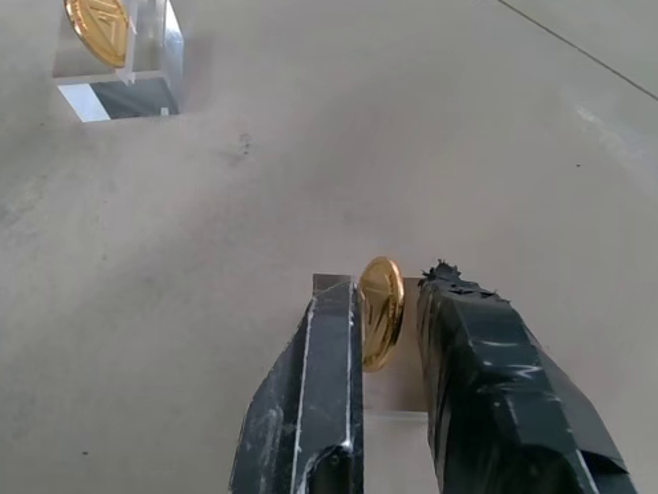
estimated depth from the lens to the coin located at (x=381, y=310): 9.9 cm.
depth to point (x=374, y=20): 18.7 cm.
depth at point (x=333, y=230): 14.7 cm.
